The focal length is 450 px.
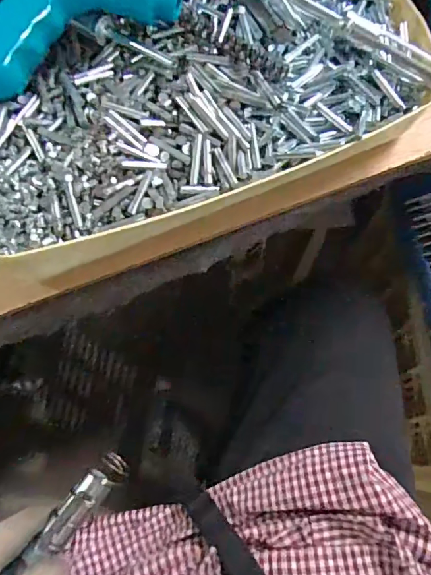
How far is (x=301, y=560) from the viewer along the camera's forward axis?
13.89 inches

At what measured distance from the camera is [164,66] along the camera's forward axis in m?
0.296

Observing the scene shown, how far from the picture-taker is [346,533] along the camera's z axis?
357mm

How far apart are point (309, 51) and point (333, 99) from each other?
1.47 inches

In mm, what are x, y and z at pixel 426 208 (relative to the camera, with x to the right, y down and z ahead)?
(262, -98, 550)

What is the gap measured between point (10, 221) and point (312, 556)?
32.8cm

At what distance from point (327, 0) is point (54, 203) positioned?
233 millimetres

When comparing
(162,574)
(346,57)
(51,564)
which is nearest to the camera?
(51,564)

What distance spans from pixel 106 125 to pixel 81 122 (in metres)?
0.016

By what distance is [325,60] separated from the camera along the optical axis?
295mm

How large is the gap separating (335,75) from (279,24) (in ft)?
0.166

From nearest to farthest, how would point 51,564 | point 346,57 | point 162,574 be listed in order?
point 51,564 < point 346,57 < point 162,574

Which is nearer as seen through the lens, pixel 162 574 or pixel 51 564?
pixel 51 564

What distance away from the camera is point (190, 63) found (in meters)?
0.291

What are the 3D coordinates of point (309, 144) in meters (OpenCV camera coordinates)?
(0.061, -0.092, 0.289)

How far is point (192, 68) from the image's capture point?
0.291m

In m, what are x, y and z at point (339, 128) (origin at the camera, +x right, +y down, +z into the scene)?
(0.082, -0.104, 0.293)

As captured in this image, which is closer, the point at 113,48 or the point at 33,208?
the point at 33,208

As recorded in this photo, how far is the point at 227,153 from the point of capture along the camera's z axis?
27.8 cm

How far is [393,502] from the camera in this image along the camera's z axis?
342 millimetres

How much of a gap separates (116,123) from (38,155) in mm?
51

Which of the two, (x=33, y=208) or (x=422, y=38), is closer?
(x=33, y=208)

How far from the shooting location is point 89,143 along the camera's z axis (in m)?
0.278
